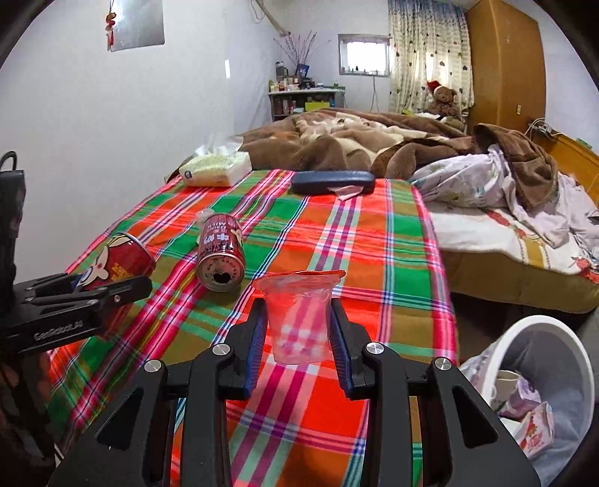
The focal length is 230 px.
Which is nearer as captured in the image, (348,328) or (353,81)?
(348,328)

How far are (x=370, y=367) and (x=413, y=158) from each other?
22.67 inches

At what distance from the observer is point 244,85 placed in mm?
1623

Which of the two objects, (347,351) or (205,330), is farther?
(205,330)

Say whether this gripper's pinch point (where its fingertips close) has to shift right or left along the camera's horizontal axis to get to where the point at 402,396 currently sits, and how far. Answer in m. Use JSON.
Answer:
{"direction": "right", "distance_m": 0.032}

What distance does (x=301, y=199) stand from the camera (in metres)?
0.37

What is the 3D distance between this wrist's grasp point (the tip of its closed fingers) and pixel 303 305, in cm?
2.1

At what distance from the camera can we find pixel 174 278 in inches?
9.75

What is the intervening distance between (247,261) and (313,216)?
0.12 metres

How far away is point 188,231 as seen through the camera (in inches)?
12.81

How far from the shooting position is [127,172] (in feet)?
3.12

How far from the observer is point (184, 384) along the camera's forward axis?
0.06 m

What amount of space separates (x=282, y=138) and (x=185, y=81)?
3.284ft

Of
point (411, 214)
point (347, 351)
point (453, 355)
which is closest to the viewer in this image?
point (347, 351)

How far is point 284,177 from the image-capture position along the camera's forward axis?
1.471ft

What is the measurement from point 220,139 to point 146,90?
3.295 ft

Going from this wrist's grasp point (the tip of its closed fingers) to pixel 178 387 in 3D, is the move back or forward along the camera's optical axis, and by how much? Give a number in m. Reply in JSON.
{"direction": "back", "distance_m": 0.066}

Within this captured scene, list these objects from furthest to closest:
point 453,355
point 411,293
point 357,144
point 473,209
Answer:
point 357,144
point 473,209
point 411,293
point 453,355

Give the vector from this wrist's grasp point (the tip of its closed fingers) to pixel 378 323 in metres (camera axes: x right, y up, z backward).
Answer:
(0.074, -0.030, -0.058)

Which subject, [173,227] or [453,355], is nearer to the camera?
[453,355]

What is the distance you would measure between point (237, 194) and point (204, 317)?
0.26 meters

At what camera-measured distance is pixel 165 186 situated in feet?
1.60

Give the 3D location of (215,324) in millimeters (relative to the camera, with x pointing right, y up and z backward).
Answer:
(-72, -71, -199)

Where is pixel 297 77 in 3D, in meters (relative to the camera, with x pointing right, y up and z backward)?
(0.044, 1.880, -2.029)

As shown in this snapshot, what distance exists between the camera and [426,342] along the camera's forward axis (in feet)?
0.54

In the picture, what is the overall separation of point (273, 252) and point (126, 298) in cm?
17.5

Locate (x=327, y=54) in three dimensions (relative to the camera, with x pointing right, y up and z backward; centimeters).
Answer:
(37.1, 214.3, -185.3)
